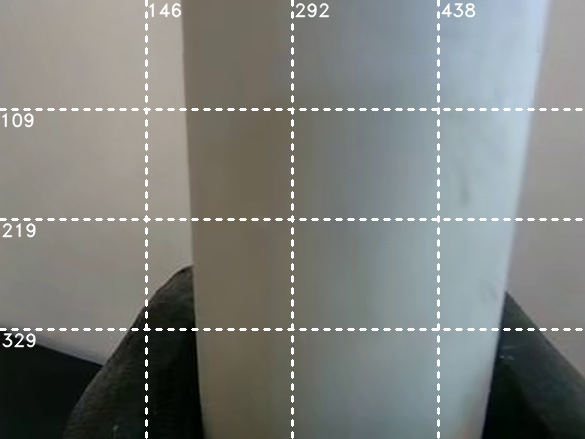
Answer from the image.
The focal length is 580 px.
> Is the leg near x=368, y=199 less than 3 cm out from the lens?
no
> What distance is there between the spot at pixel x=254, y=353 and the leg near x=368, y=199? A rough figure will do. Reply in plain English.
The distance separating the spot at pixel x=254, y=353 and the leg near x=368, y=199 is roughly 2 cm.
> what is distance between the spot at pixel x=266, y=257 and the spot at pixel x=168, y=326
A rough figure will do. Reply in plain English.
The distance from the spot at pixel x=266, y=257 to the spot at pixel x=168, y=326 is 2 cm.
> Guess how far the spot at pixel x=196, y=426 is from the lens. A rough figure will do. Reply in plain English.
The camera sees the spot at pixel x=196, y=426 at a depth of 7 cm.
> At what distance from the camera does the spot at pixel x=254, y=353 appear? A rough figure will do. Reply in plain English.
The spot at pixel x=254, y=353 sits 6 cm from the camera.
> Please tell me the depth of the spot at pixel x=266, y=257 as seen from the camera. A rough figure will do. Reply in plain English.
Relative to the camera, the spot at pixel x=266, y=257 sits at a depth of 5 cm.
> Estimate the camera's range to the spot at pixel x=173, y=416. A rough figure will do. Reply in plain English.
The spot at pixel x=173, y=416 is at a depth of 6 cm.
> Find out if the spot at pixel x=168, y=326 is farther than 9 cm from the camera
no
